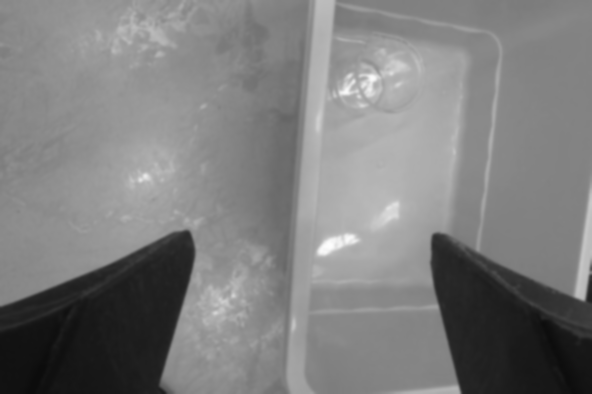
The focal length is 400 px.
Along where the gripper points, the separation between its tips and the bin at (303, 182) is 61 mm.
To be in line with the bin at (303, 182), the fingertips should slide 7 mm to the left.
